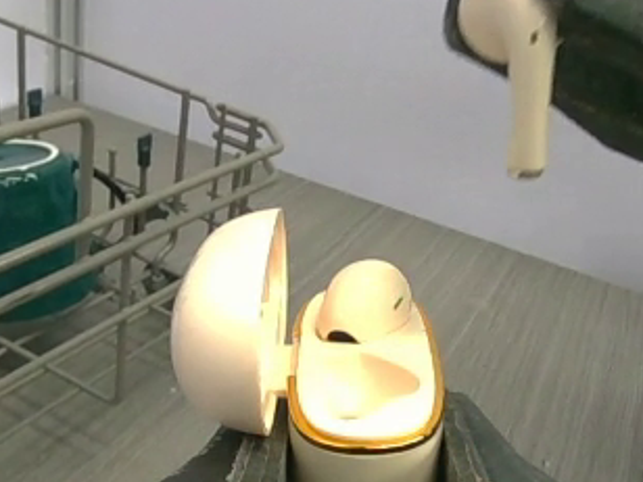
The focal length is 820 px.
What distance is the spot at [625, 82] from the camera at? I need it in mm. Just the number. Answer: 141
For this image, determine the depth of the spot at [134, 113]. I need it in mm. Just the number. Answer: 973
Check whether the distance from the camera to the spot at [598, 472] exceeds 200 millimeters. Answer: Yes.
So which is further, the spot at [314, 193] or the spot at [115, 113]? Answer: spot at [115, 113]
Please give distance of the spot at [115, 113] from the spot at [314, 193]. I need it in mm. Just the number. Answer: 293
